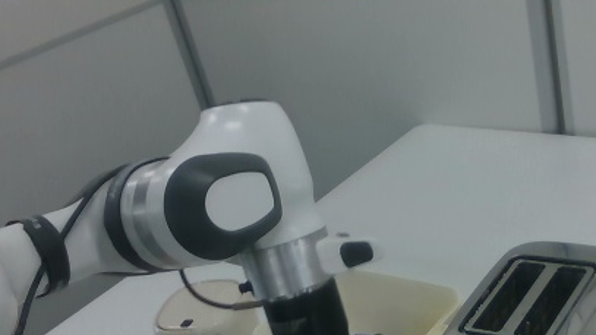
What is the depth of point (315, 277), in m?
0.82
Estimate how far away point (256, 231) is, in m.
0.76
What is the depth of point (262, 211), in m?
0.76
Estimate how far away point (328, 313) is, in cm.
83.4
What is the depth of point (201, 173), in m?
0.72
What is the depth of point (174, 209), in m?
0.71
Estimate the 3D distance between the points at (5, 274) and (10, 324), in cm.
3.4
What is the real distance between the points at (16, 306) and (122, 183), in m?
0.18
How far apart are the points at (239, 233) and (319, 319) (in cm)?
13.0
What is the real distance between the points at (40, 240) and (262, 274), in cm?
19.1
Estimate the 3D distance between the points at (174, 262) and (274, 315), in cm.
11.6
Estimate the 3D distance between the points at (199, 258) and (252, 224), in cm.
5.2
